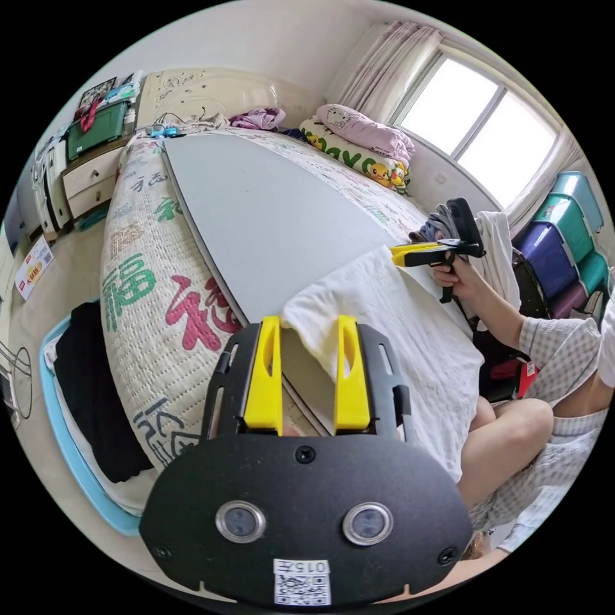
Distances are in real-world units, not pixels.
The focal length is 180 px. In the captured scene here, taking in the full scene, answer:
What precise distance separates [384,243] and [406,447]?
0.454 meters

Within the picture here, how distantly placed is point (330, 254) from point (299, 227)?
0.080 metres

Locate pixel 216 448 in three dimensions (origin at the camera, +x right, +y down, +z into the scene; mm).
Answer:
(-31, 45, 45)

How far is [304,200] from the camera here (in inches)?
14.96

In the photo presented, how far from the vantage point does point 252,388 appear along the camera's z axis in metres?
0.072

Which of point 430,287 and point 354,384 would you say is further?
point 430,287

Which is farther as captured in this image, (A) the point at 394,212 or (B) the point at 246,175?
(A) the point at 394,212

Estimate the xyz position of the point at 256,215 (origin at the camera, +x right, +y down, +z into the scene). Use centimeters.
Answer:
(-9.4, -17.2, 28.3)

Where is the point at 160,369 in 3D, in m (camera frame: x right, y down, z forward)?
(-0.142, 0.054, 0.131)

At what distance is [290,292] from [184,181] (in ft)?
1.254

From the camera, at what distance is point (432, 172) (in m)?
1.102

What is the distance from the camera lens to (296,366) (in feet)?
0.553

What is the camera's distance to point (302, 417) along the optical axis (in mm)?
155

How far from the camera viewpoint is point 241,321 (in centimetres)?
18.4

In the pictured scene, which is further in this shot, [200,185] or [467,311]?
[467,311]

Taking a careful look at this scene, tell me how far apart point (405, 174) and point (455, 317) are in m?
1.496

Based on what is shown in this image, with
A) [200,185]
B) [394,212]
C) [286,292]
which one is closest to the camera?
[286,292]

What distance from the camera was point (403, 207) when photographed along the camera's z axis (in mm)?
864

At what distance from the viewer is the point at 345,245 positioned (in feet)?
1.076

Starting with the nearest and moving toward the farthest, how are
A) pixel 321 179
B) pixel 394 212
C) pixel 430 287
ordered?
1. pixel 430 287
2. pixel 321 179
3. pixel 394 212

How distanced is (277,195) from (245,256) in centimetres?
23.0

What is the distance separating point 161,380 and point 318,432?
15.8 centimetres

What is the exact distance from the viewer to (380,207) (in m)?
0.615
